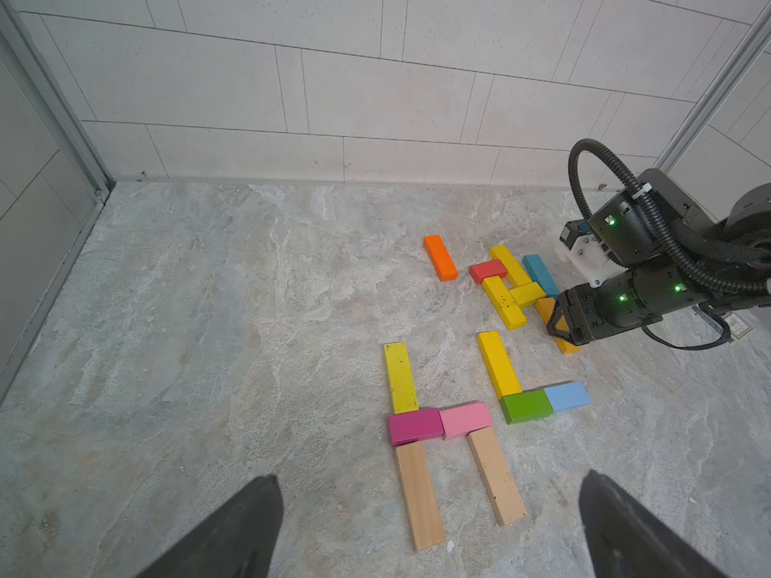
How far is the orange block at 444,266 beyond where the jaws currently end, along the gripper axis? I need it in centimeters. Around 42.1 cm forward.
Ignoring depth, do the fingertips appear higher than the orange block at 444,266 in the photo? No.
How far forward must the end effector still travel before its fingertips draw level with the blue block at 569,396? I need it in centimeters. Close to 25.8 cm.
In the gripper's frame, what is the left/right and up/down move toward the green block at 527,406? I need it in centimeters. The gripper should go 11.7 cm right and 19.7 cm down.
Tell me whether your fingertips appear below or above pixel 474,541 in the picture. The fingertips appear above pixel 474,541 in the picture.
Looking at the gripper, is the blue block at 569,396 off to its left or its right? Right, I think.
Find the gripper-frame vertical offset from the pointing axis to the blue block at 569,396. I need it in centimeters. The gripper's vertical error to the blue block at 569,396, expressed in its own frame, is 20.1 cm down.
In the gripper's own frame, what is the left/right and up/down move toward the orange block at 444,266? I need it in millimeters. You'd move 18 mm right and 95 mm down.
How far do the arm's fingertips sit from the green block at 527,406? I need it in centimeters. 33.0 cm in a straight line.
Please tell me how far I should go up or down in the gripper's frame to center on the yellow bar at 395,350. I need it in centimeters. The gripper's vertical error to the yellow bar at 395,350, expressed in its own frame, is 14.6 cm down.
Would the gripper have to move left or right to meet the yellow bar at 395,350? Hmm, left.
